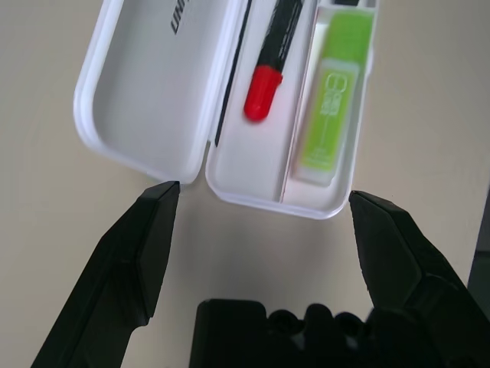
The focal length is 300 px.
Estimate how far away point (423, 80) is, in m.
0.186
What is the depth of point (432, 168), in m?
0.175
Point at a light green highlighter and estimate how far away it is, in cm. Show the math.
Pixel: (346, 47)
Opposite edges: (313, 90), (352, 100)
Size in the image = √((352 - 313)² + (100 - 90)²) = 40 px
Actual size ≈ 2.5 cm
Distance = focal length × actual size / size in the image = 300 × 2.5 / 40 = 18.8 cm
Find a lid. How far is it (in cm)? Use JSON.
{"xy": [151, 80], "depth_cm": 14.1}
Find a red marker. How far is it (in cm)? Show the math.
Pixel: (268, 74)
Opposite edges: (260, 56), (284, 63)
Size in the image = √((284 - 260)² + (63 - 56)²) = 25 px
Actual size ≈ 1.6 cm
Distance = focal length × actual size / size in the image = 300 × 1.6 / 25 = 19.2 cm
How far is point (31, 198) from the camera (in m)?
0.204
